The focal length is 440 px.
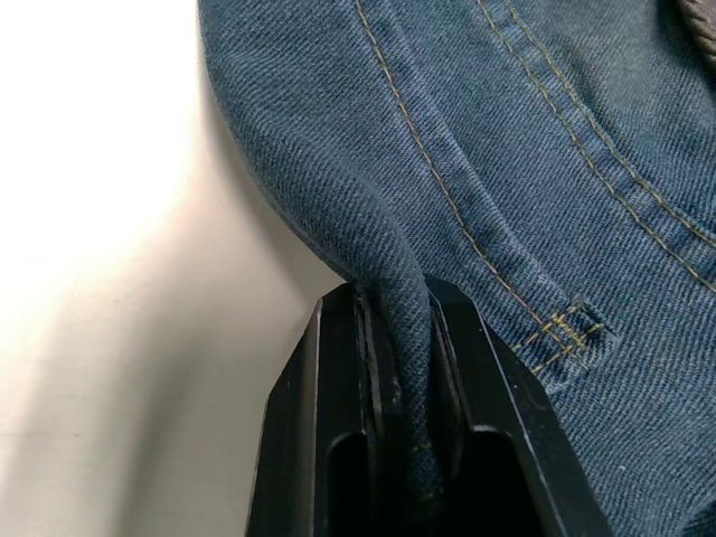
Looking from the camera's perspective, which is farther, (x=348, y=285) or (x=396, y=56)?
(x=396, y=56)

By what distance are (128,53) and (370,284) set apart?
4.11 inches

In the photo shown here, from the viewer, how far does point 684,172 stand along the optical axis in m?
0.11

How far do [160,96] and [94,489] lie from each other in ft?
0.32

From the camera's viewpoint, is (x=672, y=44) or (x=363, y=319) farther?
(x=672, y=44)

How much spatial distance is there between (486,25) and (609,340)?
0.09 meters

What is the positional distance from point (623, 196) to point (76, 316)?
0.441 ft

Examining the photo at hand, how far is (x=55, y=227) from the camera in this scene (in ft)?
0.35

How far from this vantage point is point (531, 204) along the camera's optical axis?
102mm

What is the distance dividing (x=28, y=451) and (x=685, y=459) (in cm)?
13.9

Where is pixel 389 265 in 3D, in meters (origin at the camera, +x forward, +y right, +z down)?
(0.070, 0.005, 0.000)

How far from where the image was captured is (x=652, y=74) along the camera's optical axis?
11.9cm

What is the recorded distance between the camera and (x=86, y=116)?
116 millimetres

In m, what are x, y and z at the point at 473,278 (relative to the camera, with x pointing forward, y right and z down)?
(0.092, 0.025, 0.003)

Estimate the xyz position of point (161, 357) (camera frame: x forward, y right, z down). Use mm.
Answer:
(100, -45, 22)

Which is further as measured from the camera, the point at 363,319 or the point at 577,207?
the point at 577,207

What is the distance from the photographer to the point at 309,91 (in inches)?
3.97

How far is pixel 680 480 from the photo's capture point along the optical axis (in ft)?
0.28

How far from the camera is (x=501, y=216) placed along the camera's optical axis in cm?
9.7

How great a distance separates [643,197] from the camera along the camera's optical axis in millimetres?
104
